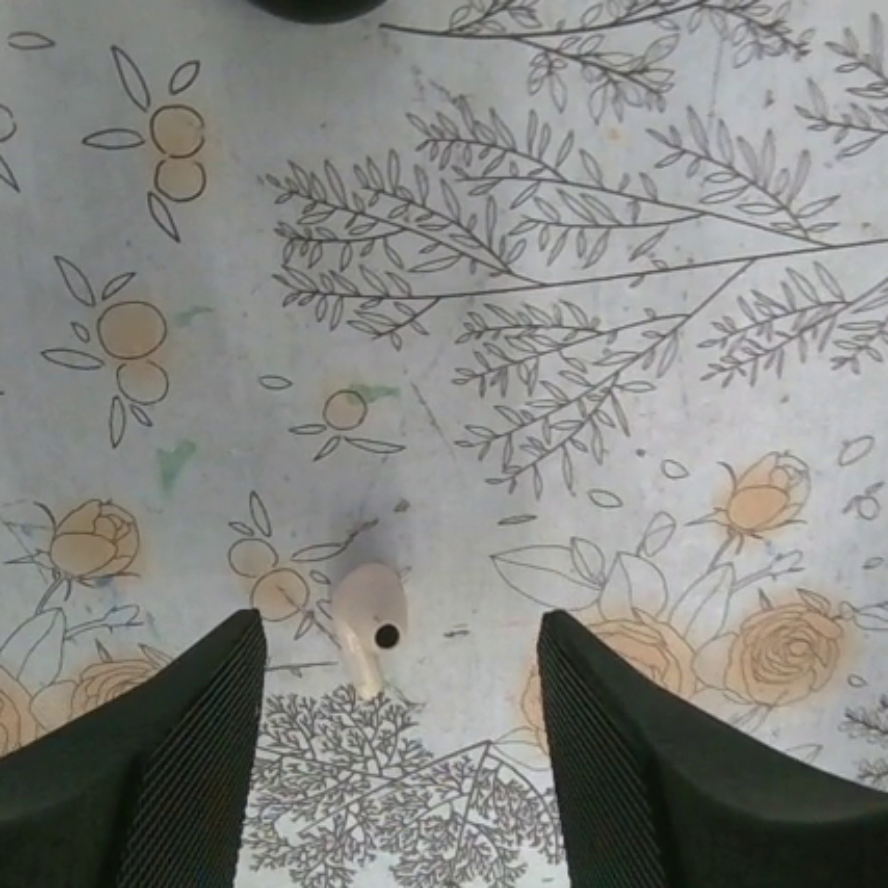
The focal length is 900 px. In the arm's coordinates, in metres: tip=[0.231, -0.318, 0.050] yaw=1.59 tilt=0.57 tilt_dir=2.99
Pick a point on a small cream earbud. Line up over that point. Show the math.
Small cream earbud: at (367, 593)
Going straight down, the gripper lands at: (387, 539)
Gap right in the picture: about -0.004 m
Gap up in the picture: about -0.011 m
Picture right, in the arm's axes = (cos(yaw), sin(yaw)) = (cos(1.59), sin(1.59)) = (-0.019, 1.000)
Picture up, in the arm's axes = (-sin(yaw), cos(yaw)) = (-1.000, -0.019)
Move = gap right * picture right + gap up * picture up = -0.004 * (-0.019, 1.000) + (-0.011) * (-1.000, -0.019) = (0.011, -0.004) m
Target = tip + move = (0.231, -0.318) + (0.011, -0.004) = (0.242, -0.322) m
Distance to move = sqrt(0.011^2 + (-0.004)^2) = 0.012 m
Lined up before moving (within 0.02 m)? 0.012 < 0.02, so yes
